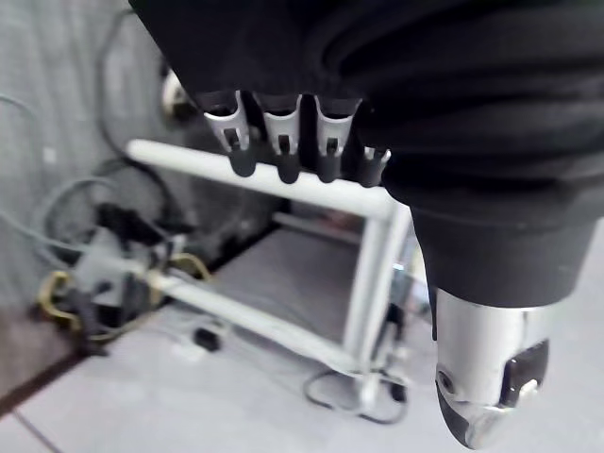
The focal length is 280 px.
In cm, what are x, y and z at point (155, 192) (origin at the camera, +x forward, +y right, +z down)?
(88.1, -47.6, -13.3)

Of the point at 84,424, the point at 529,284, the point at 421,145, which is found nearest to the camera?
the point at 421,145

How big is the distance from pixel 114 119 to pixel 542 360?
36.25 inches

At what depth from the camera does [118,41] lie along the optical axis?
68.4 cm

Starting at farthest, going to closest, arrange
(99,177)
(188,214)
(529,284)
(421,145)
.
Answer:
(188,214) > (99,177) > (529,284) > (421,145)

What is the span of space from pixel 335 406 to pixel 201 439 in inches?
11.51

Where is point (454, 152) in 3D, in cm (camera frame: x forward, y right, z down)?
(6.2, 3.2, -1.8)

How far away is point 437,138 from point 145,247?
0.916 metres

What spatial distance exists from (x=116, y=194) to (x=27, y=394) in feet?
1.657

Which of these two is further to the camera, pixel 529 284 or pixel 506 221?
pixel 529 284

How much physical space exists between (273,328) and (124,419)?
0.357 m

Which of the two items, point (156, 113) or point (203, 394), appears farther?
point (156, 113)

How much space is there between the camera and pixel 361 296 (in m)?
0.591

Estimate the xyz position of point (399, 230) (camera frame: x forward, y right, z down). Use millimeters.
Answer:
(524, 169, -8)

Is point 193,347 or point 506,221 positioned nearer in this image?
point 506,221

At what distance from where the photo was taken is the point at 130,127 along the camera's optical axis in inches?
30.19

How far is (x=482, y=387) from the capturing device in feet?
0.494

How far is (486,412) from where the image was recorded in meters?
0.159

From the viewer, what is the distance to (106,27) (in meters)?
0.652

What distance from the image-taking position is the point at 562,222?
75mm

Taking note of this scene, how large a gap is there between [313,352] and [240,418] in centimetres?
20.9

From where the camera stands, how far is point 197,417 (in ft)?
2.012

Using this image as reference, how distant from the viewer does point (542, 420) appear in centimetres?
65.3
